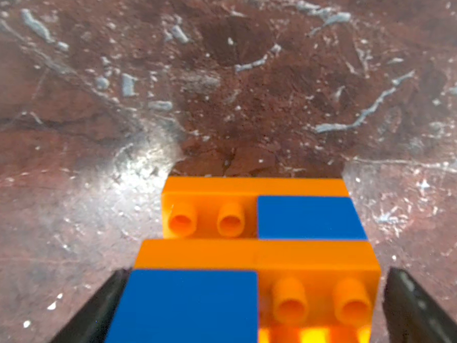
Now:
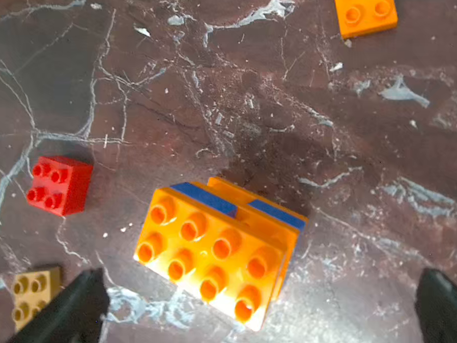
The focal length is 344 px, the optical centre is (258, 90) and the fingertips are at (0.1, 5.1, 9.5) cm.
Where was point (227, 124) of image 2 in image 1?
[149, 89]
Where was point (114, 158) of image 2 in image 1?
out of view
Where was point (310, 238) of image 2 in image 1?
[353, 200]
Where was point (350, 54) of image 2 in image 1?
out of view
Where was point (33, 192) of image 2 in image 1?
out of view
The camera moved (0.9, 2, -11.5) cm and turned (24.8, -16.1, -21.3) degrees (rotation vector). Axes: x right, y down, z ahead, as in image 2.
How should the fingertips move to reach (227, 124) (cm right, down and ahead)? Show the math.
Match in image 1: (149, 89)
Lens distortion: small
Without the rotation = (149, 89) rotated by (-24.8, 16.1, 21.3) degrees = (224, 217)
Disparity in y = 217 - 124 = 93 px
Pixels from centre = 217 - 90 = 127 px
Depth = (focal length * move down - pixels from centre * move ahead) / disparity = (344 * 2 - 127 * (-11.5)) / 93 = (688 - (-1460.5)) / 93 = 2148.5 / 93 = 23.1 cm
Right of the camera ≈ -2.1 cm
Down from the camera ≈ 2.1 cm
From the fingertips = (right, down, depth) - fingertips = (-2.1, 2.1, 23.1) - (0.1, 5.1, 9.5) = (-2.2, -3.0, 13.6) cm
Between the fingers? no
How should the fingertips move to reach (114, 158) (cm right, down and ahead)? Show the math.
Match in image 1: out of view, so can't triangulate
Depth ≈ 24.7 cm
Right of the camera ≈ -10.3 cm
Down from the camera ≈ 4.6 cm
From the fingertips = (right, down, depth) - fingertips = (-10.3, 4.6, 24.7) - (0.1, 5.1, 9.5) = (-10.4, -0.5, 15.2) cm
Between the fingers? no
